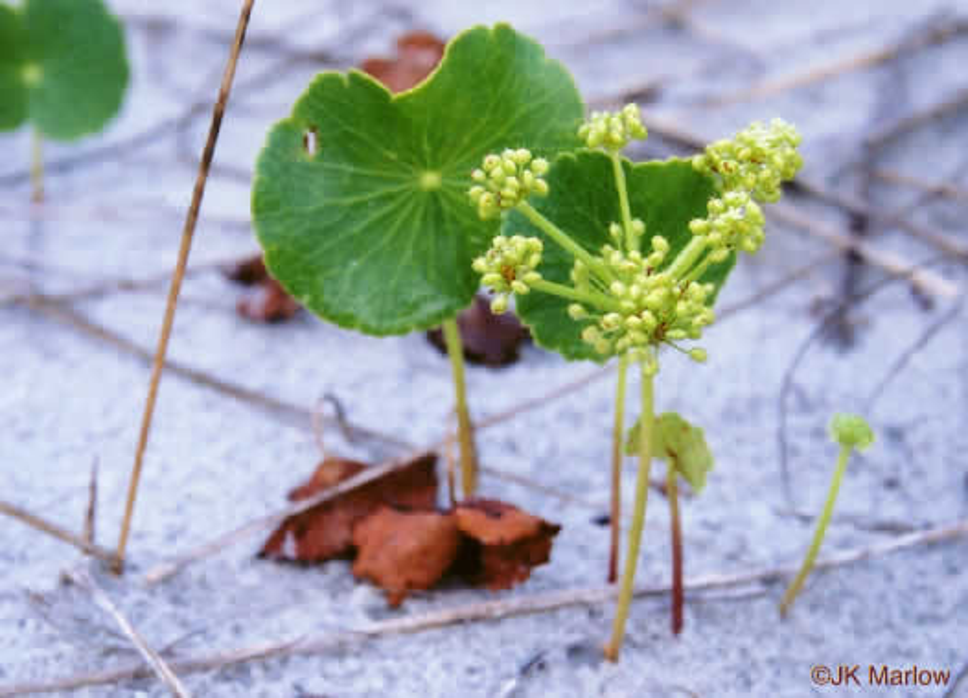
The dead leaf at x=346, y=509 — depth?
10.7 inches
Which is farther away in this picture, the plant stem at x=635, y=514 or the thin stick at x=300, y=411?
The thin stick
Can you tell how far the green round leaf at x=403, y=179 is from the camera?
9.8 inches
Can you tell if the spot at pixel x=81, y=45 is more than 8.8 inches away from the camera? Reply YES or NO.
YES
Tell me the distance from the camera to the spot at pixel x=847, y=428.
9.2 inches
